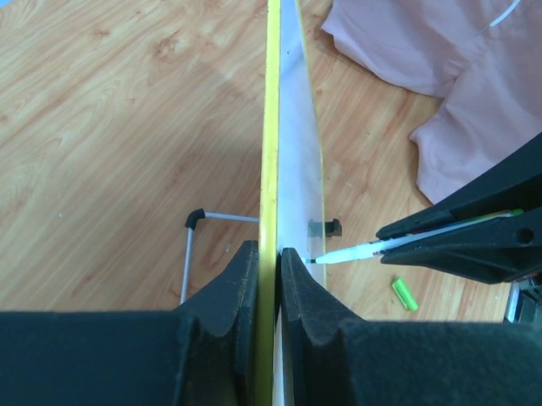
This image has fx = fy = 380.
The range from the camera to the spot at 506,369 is 3 cm.
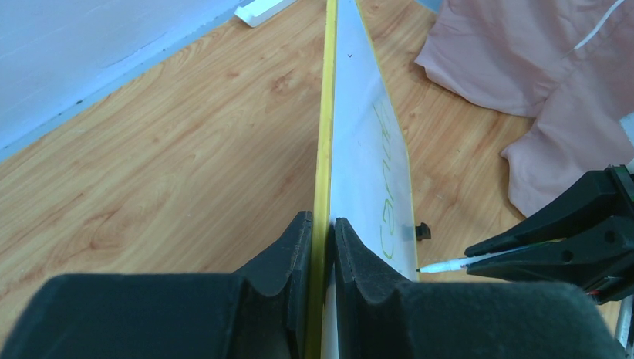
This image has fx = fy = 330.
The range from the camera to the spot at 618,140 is 44 cm.
